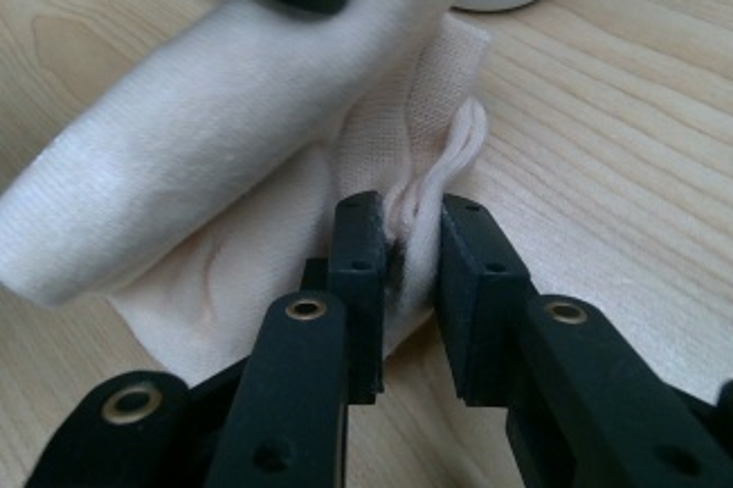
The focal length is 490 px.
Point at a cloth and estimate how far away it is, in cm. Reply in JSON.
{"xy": [165, 212], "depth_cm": 6.3}
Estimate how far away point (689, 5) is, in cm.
14.9
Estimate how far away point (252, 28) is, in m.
0.069
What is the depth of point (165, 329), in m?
0.091
